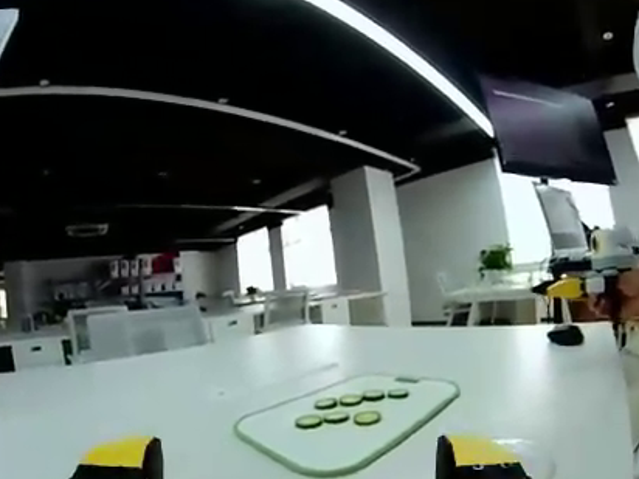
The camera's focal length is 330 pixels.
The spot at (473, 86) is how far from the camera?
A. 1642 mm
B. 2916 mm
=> B
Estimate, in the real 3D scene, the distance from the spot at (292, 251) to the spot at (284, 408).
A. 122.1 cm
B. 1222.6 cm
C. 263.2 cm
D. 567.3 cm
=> D
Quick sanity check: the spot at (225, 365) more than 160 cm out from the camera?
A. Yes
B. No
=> B
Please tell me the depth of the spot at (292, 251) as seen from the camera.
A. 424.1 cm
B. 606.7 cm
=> B
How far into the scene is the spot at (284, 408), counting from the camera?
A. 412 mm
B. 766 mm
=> A
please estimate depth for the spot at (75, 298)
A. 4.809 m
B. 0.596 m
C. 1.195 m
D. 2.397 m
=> A
